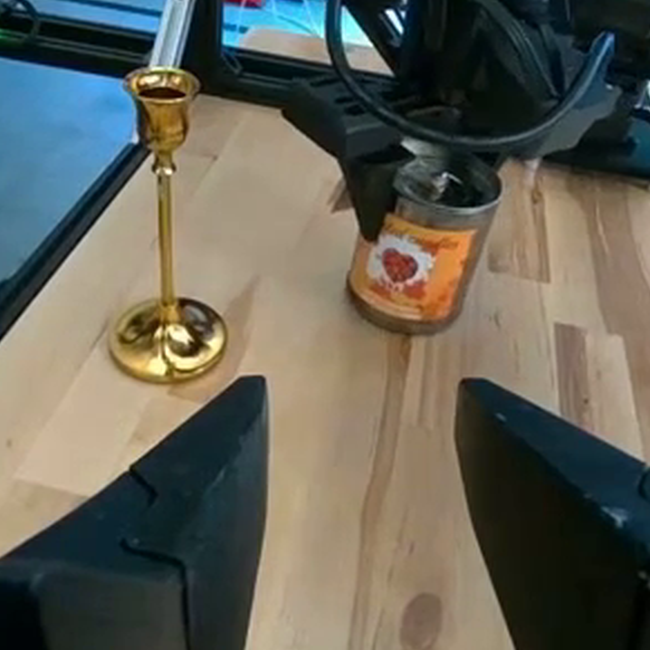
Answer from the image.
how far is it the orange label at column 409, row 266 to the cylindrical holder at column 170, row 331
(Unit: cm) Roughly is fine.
Just about 14 cm.
